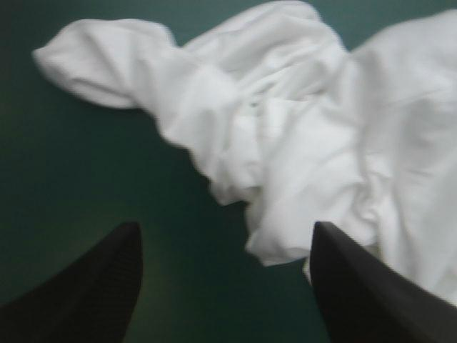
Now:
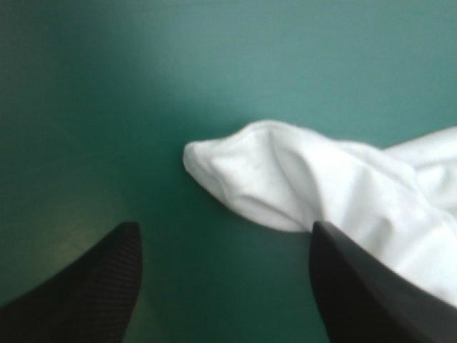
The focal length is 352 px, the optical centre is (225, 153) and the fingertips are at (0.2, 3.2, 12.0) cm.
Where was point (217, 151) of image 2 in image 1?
[48, 49]
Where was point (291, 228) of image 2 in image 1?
[124, 103]
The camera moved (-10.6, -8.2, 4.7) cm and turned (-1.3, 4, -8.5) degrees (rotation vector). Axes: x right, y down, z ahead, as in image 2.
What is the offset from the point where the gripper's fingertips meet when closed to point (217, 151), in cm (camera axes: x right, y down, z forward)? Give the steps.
In image 1: (48, 49)
Lens distortion: small
Without the rotation = (48, 49) rotated by (1.3, -4, 8.5) degrees = (34, 8)
Shift in x = 34 - 217 = -183 px
Pixels from centre = 34 - 225 = -191 px
Depth = (focal length · move right - pixels from centre · move ahead) / shift = (352 · (-10.6) - (-191) · 4.7) / (-183) = (-3731.2 - (-897.7)) / (-183) = -2833.5 / (-183) = 15.5 cm
Right of the camera = (x - centre x) · depth / focal length = (217 - 225) · 15.5 / 352 = -0.4 cm
Down from the camera = (y - centre y) · depth / focal length = (151 - 153) · 15.5 / 352 = -0.1 cm
From the fingertips = (right, down, depth) - fingertips = (-0.4, -0.1, 15.5) - (0.2, 3.2, 12.0) = (-0.6, -3.3, 3.5) cm
Would the fingertips close on that exact spot? no
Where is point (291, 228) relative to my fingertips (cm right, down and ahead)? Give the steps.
In image 1: (124, 103)
Lens distortion: small
Without the rotation = (124, 103) rotated by (1.3, -4, 8.5) degrees = (106, 77)
Shift in x = 106 - 291 = -185 px
Pixels from centre = 106 - 225 = -119 px
Depth = (focal length · move right - pixels from centre · move ahead) / shift = (352 · (-10.6) - (-119) · 4.7) / (-185) = (-3731.2 - (-559.3)) / (-185) = -3171.9 / (-185) = 17.1 cm
Right of the camera = (x - centre x) · depth / focal length = (291 - 225) · 17.1 / 352 = 3.2 cm
Down from the camera = (y - centre y) · depth / focal length = (228 - 153) · 17.1 / 352 = 3.6 cm
From the fingertips = (right, down, depth) - fingertips = (3.2, 3.6, 17.1) - (0.2, 3.2, 12.0) = (3.0, 0.4, 5.1) cm
Would the fingertips close on that exact spot? no
